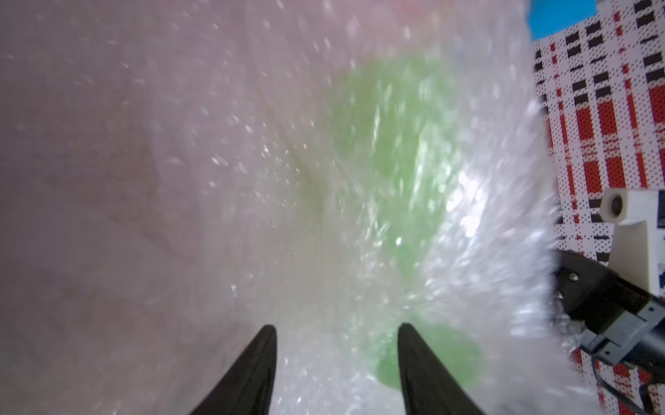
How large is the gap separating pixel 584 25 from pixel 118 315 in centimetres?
90.4

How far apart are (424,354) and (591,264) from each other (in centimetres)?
24.8

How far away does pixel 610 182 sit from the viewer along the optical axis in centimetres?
49.2

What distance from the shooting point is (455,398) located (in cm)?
6.0

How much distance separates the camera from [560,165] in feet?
1.82

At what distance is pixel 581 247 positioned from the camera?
0.52m

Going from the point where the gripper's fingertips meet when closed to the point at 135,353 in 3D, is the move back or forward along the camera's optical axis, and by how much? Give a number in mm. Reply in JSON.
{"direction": "forward", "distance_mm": 24}

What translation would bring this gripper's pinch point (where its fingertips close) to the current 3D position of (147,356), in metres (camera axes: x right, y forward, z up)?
(-0.099, 0.027, -0.024)

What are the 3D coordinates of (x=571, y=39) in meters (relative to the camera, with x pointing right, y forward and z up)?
(0.553, 0.546, 0.366)

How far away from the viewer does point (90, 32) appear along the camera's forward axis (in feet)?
0.39

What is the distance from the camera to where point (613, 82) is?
495 millimetres

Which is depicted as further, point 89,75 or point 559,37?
point 559,37

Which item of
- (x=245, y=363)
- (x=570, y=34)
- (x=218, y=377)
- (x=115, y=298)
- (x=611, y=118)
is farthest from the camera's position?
(x=570, y=34)

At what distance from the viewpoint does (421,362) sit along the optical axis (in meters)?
0.07

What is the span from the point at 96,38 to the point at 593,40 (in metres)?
0.84

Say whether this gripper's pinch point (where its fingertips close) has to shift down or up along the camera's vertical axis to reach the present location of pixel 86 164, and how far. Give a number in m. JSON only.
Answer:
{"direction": "up", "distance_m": 0.069}

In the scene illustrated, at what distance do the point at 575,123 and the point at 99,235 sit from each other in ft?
2.67

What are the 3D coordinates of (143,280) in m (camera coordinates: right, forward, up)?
(-0.102, 0.124, -0.037)

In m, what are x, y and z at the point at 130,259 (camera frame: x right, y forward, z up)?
(-0.107, 0.121, -0.026)

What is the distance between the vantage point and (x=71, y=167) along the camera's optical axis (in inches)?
4.38

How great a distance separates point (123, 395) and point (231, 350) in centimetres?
5.0

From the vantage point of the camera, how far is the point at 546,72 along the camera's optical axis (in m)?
0.58

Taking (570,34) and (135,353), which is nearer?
(135,353)

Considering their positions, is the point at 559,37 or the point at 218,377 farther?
the point at 559,37

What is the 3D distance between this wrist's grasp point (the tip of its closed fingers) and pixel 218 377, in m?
0.09

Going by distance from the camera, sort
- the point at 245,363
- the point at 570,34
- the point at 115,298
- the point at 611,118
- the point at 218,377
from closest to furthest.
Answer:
the point at 245,363 → the point at 115,298 → the point at 218,377 → the point at 611,118 → the point at 570,34

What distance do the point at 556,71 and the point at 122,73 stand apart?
0.82 metres
